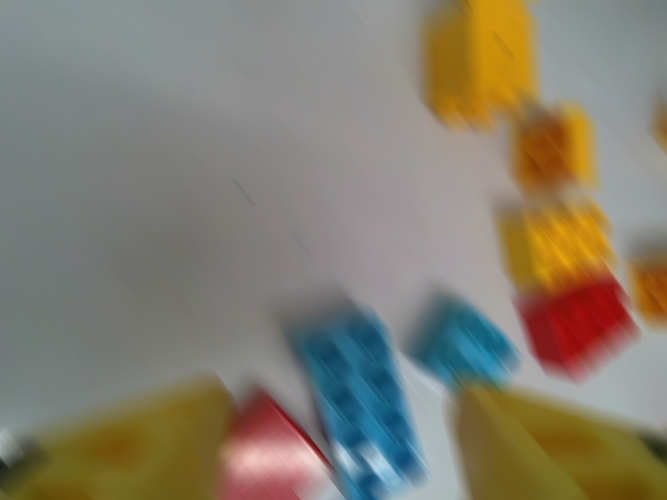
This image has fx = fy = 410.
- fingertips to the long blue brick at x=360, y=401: 53 millimeters
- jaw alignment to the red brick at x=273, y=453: left: 23 millimeters, down: 54 millimeters
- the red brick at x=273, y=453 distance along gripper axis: 28 millimeters
